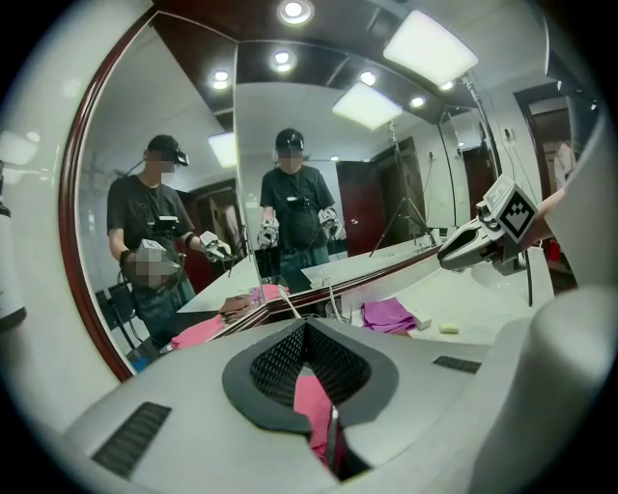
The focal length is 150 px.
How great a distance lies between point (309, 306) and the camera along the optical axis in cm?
42.9

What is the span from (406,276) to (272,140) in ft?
6.239

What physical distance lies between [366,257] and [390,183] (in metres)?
1.464

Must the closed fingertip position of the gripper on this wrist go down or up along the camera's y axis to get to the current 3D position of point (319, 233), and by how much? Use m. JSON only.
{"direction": "up", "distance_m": 0.131}

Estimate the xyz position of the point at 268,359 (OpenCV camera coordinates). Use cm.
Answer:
(-2.0, 6.1, 6.4)

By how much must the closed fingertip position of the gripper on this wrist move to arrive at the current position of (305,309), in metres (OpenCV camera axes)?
(-0.008, 0.148, 0.317)

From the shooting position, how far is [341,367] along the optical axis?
66 millimetres

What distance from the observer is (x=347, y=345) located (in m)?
0.067

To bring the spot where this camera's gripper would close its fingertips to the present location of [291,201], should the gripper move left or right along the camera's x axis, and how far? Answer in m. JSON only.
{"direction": "left", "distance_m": 0.111}

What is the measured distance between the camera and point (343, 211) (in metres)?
1.915

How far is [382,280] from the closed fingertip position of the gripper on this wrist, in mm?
491

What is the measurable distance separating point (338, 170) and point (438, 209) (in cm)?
132.9

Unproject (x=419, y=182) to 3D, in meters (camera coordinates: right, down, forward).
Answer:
(1.292, -0.698, 1.338)

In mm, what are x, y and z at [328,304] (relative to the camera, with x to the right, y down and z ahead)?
(70, 184, 422)

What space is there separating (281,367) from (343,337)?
0.042 m

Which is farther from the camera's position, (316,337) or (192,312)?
(192,312)

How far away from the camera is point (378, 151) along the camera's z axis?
6.275 ft

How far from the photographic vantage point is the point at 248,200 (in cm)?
164.8

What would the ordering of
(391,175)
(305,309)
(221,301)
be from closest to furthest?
(305,309)
(221,301)
(391,175)

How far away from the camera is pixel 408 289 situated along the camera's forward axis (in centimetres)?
53.5

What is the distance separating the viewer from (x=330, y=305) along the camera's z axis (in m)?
0.423

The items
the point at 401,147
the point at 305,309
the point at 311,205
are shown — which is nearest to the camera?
the point at 305,309

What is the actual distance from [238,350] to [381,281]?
0.551m

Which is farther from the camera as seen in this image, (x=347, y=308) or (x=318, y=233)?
(x=318, y=233)

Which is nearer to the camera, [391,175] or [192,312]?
[192,312]

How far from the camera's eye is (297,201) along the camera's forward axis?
101.0 centimetres

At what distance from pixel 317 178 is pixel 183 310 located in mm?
1216
